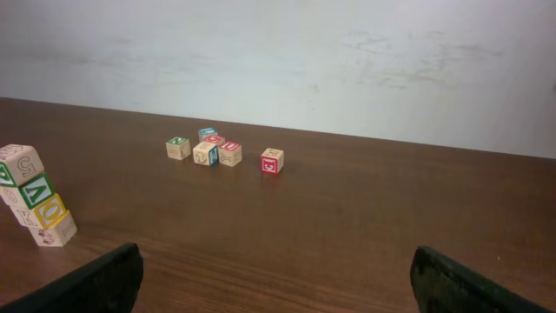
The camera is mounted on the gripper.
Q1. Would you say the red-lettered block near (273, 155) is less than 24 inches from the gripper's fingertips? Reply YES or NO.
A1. YES

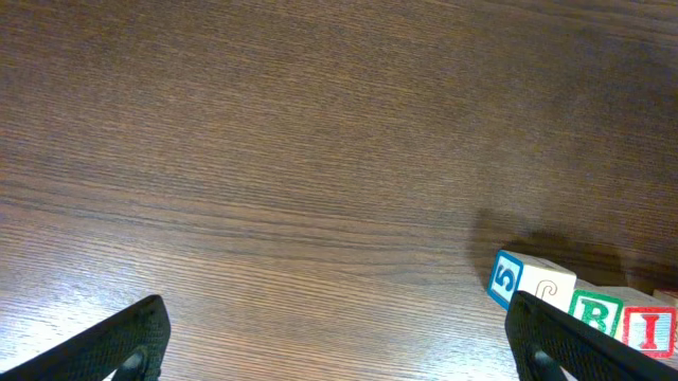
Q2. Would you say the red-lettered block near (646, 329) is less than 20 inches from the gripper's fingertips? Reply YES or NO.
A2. YES

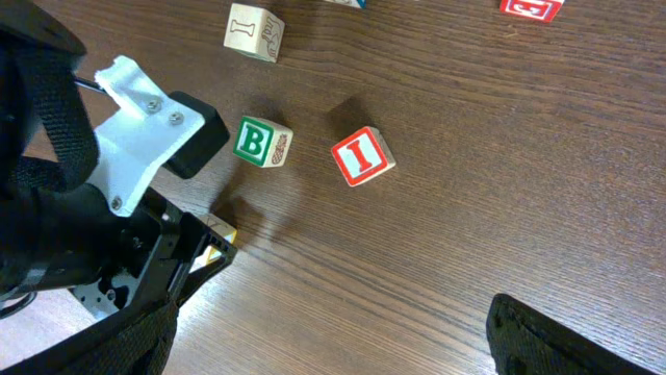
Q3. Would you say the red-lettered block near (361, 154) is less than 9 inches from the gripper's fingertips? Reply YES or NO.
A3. YES

